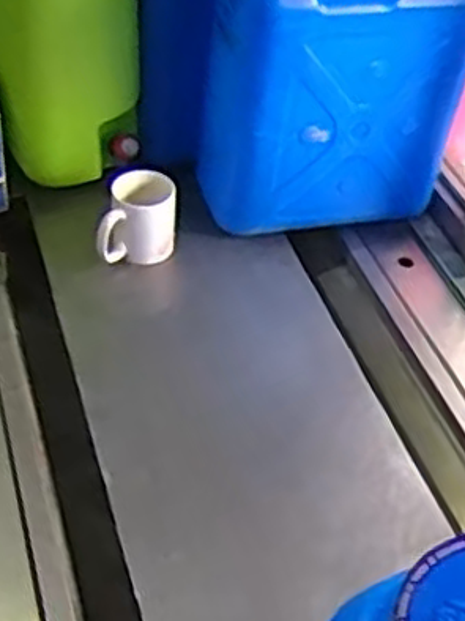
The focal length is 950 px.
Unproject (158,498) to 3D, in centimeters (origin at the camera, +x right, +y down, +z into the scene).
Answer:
(-7.8, 19.8, 101.3)

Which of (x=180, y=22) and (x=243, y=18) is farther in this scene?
(x=180, y=22)

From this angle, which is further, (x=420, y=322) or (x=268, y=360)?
(x=420, y=322)

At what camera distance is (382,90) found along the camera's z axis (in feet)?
3.699

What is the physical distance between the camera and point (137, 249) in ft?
3.907

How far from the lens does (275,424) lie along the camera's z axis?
1.051 meters

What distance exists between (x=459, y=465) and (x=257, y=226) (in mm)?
399

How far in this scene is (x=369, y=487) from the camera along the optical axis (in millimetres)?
1003

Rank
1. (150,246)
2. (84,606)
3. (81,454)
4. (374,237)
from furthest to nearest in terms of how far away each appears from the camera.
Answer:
(374,237)
(150,246)
(81,454)
(84,606)

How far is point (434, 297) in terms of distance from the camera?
48.97 inches

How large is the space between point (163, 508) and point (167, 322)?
0.279 metres

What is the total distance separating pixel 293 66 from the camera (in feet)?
3.504

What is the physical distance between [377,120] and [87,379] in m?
0.473

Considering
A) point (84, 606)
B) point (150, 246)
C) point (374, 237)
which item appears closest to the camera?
point (84, 606)

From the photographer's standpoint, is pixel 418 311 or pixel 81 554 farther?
pixel 418 311

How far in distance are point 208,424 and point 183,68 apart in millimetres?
474

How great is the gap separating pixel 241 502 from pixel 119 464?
0.141 m

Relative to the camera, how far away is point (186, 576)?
0.906 meters

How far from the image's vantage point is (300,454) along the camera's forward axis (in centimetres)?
102.7

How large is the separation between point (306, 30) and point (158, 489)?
52.8 centimetres

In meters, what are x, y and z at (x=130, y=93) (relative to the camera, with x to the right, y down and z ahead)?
(-0.135, -0.287, 1.243)

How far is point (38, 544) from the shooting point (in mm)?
927

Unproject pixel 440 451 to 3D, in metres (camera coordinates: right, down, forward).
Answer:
(0.241, 0.163, 1.104)
